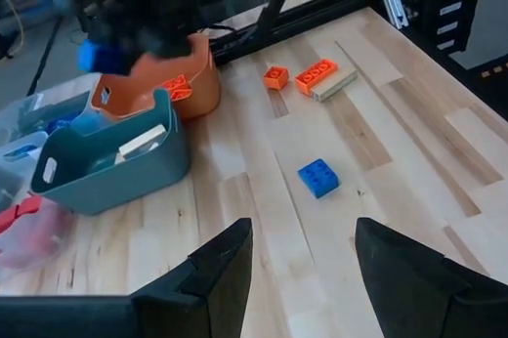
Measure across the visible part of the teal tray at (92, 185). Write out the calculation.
Real span ≈ 21.1 cm
Edges: (32, 190), (183, 129)
Span in the image = √((183 − 32)² + (190 − 129)²) = 163 px
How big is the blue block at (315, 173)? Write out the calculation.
Real span ≈ 4.4 cm
Edges: (308, 164), (329, 191)
Span in the image = √((329 − 308)² + (191 − 164)²) = 34 px
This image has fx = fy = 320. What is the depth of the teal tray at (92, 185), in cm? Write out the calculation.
Depth = focal length × real span ÷ span in the image = 320 × 21.1 ÷ 163 = 41.4 cm
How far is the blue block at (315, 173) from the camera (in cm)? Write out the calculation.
Depth = focal length × real span ÷ span in the image = 320 × 4.4 ÷ 34 = 41.4 cm
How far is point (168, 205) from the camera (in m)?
0.439
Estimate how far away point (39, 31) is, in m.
3.841
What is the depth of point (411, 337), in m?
0.072
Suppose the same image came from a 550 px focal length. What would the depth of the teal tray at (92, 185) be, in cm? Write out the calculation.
Depth = focal length × real span ÷ span in the image = 550 × 21.1 ÷ 163 = 71.2 cm
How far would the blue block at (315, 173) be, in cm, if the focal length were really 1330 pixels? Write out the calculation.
Depth = focal length × real span ÷ span in the image = 1330 × 4.4 ÷ 34 = 172.1 cm
